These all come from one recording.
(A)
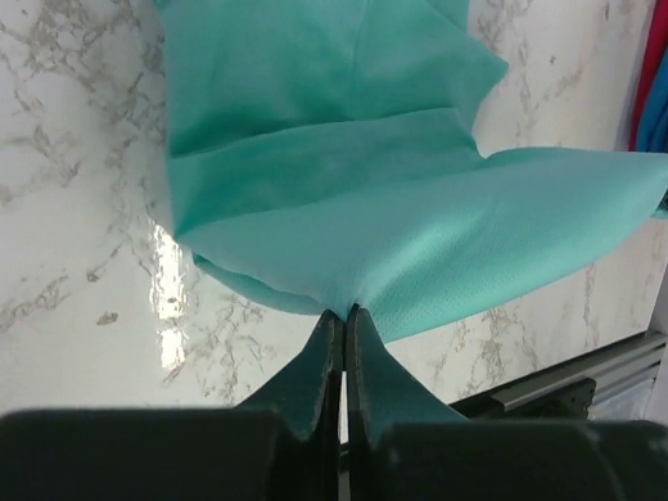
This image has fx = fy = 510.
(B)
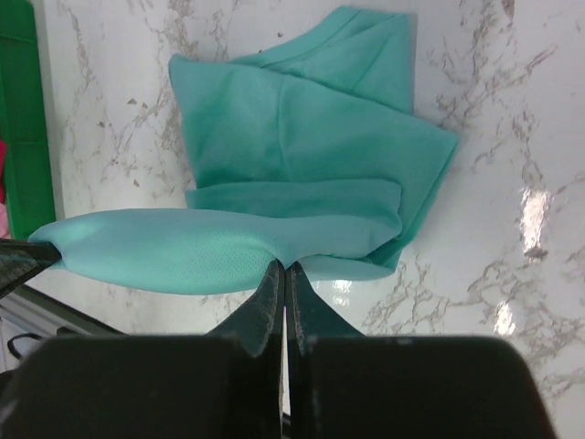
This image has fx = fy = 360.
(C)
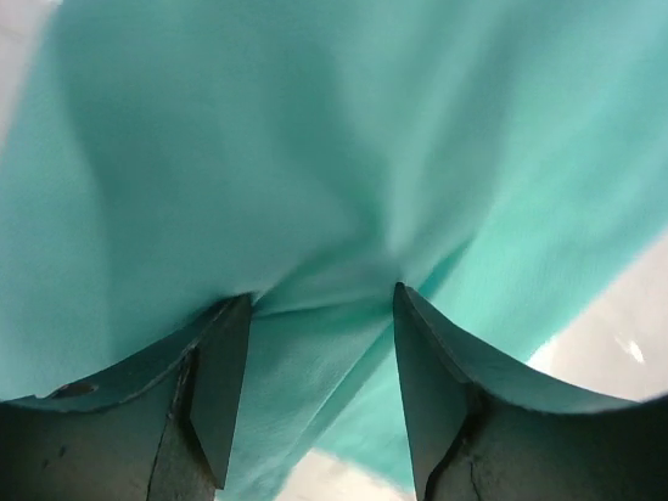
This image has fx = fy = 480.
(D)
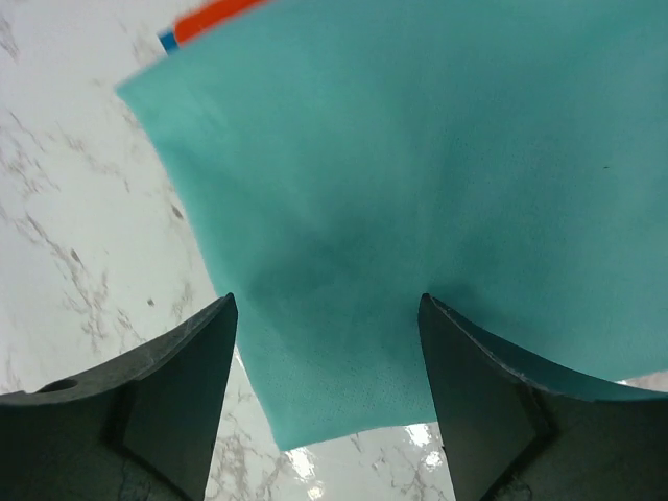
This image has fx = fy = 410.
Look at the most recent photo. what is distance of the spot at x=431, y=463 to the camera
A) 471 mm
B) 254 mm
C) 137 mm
B
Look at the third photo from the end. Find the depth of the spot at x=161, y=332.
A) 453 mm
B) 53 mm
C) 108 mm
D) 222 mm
A
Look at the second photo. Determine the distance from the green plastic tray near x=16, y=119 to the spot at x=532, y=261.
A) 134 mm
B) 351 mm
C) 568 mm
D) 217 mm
C
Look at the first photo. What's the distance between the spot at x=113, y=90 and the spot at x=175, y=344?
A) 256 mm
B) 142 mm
B
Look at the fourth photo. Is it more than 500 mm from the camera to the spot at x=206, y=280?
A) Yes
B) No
B
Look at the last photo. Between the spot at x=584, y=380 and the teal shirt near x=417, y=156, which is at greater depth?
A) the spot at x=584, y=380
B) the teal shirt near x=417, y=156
B
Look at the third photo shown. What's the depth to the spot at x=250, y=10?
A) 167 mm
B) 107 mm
B
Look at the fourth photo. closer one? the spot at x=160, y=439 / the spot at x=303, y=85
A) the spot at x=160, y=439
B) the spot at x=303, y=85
A
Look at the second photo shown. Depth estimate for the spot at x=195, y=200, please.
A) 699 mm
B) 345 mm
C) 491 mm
B
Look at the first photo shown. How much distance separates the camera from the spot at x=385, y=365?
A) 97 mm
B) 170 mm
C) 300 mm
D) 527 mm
A
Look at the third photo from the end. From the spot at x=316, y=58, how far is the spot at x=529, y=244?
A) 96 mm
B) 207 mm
B
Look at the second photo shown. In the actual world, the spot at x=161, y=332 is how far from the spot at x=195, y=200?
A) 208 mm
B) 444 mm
A
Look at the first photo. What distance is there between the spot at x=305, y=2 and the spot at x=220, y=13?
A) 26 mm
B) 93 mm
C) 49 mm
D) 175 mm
C
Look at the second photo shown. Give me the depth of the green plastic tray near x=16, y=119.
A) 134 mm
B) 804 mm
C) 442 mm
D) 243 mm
C
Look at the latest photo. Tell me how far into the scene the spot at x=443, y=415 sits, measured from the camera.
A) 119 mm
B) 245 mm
A
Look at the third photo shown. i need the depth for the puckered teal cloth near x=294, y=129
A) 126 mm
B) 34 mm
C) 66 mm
A
